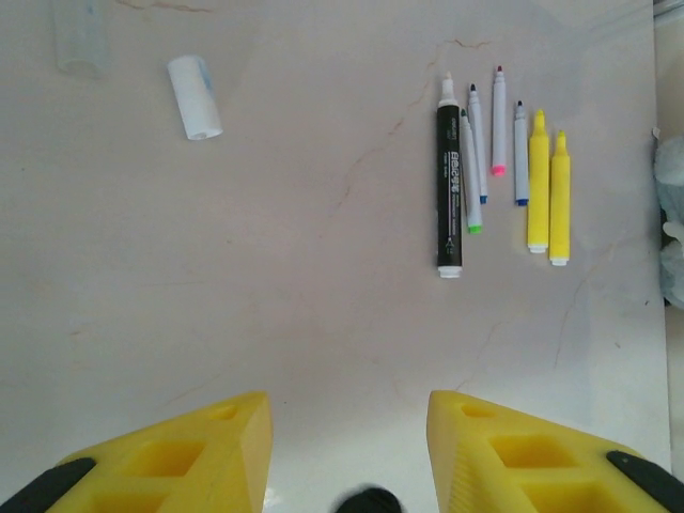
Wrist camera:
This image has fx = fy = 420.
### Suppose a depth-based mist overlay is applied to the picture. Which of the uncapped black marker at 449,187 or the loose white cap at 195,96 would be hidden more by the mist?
The uncapped black marker

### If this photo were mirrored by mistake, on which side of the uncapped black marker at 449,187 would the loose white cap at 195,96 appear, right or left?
Right

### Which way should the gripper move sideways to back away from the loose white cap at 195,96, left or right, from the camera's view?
Right

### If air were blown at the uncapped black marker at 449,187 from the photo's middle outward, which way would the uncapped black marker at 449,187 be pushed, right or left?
Right

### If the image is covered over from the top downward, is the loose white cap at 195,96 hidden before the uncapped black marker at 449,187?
Yes

